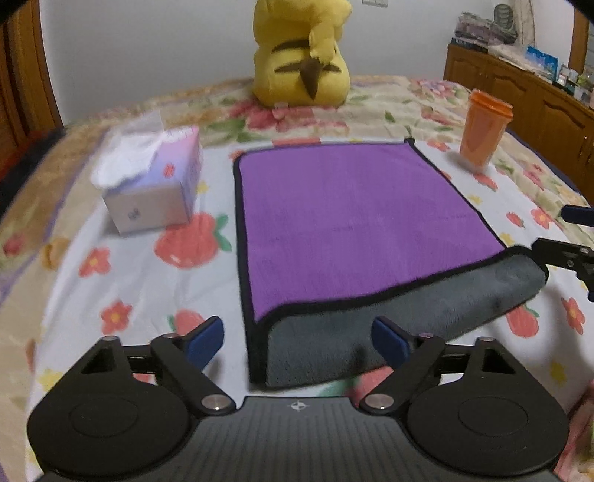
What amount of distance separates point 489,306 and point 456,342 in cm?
4.9

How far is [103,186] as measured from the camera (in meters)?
0.214

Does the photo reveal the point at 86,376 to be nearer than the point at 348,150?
Yes

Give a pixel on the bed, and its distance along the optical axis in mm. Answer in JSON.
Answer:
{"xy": [123, 281], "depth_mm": 222}

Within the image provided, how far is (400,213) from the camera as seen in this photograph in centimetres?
29.2

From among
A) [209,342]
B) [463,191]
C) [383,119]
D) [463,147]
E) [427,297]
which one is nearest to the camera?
[209,342]

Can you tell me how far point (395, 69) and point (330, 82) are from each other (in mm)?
1347

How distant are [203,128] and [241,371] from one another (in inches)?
20.36

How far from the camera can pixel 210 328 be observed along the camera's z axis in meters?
0.125

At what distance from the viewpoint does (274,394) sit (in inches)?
6.58

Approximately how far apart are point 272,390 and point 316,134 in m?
0.456

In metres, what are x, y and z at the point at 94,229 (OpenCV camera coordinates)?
(-0.250, -0.034, 0.266)

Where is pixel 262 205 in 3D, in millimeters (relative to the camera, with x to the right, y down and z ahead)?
(-41, -56, 293)

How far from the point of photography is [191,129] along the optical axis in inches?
12.70

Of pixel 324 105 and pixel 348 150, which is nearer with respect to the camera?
pixel 348 150

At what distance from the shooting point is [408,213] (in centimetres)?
29.4

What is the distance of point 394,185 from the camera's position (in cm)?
33.0

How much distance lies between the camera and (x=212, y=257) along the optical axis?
0.811 ft
